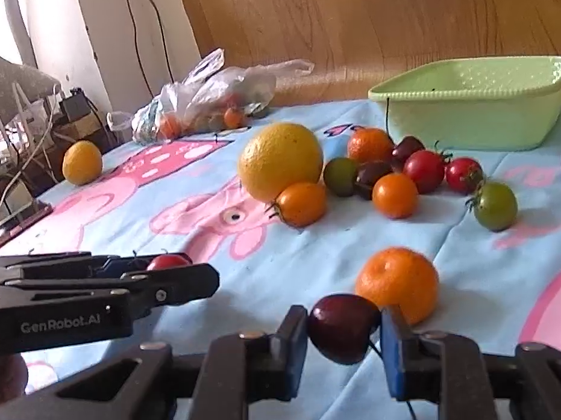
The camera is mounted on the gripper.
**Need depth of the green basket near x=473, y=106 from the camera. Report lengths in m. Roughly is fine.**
0.33

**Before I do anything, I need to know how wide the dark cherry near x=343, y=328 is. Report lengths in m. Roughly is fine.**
0.02

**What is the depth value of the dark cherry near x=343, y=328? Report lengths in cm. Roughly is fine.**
13

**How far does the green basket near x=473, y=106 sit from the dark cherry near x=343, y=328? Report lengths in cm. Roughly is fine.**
25

